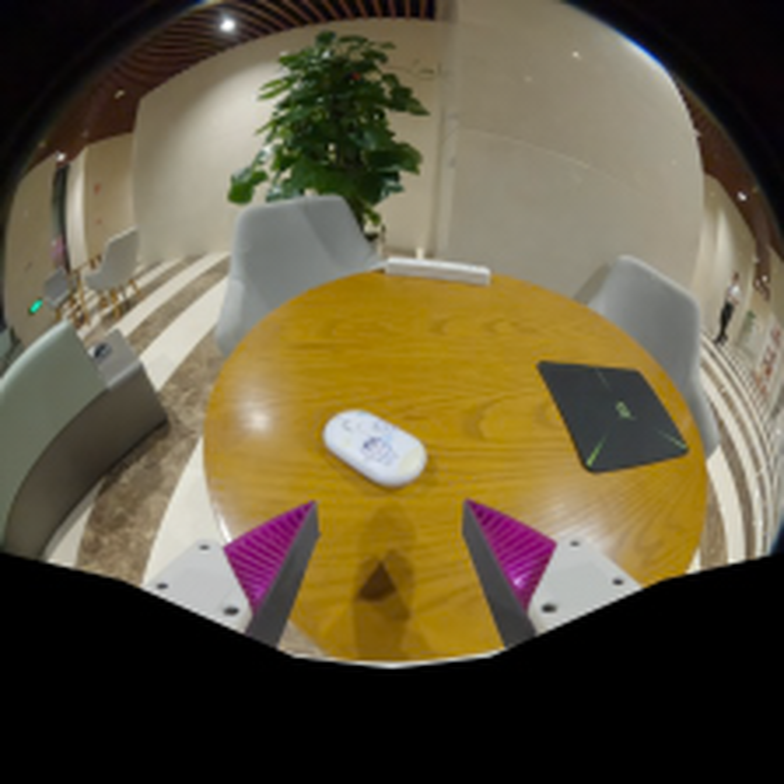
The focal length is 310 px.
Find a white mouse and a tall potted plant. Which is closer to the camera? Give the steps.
White mouse: pixel (372, 446), depth ≈ 27.7 cm
Tall potted plant: pixel (334, 145), depth ≈ 119.6 cm
Comparison: 27.7 < 119.6
Closer to the camera: white mouse
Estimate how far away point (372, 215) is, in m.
1.668
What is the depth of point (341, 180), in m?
1.264
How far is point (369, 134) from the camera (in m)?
1.046
